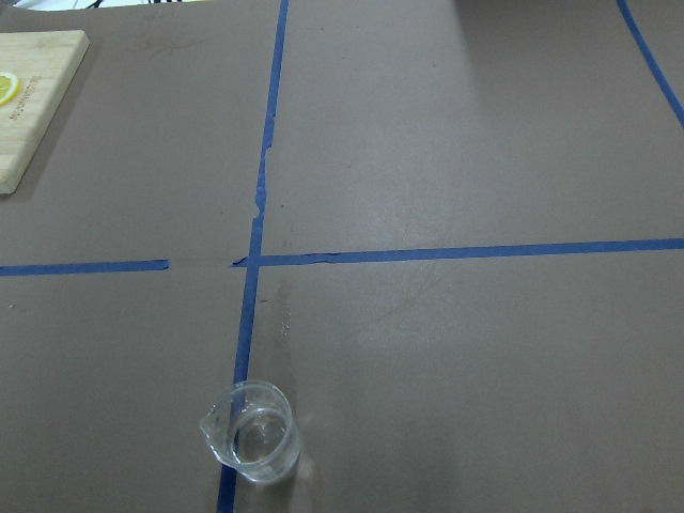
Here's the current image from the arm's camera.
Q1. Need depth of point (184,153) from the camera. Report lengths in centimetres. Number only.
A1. 48.3

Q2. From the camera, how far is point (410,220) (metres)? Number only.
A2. 0.423

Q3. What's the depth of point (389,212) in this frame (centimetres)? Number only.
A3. 42.9

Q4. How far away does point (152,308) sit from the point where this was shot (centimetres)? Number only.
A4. 39.1

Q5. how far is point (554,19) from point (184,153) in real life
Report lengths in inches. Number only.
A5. 17.3

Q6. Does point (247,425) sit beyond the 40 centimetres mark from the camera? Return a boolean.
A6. False

